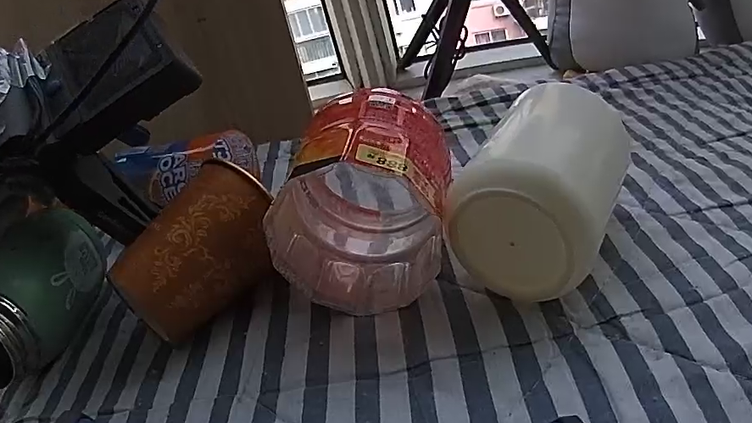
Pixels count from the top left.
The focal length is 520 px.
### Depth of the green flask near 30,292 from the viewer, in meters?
0.260

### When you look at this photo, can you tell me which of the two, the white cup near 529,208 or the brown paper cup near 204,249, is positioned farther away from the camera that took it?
brown paper cup

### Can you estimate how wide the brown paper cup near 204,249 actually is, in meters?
0.060

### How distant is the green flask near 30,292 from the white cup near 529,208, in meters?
0.255

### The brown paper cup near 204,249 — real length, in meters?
0.090

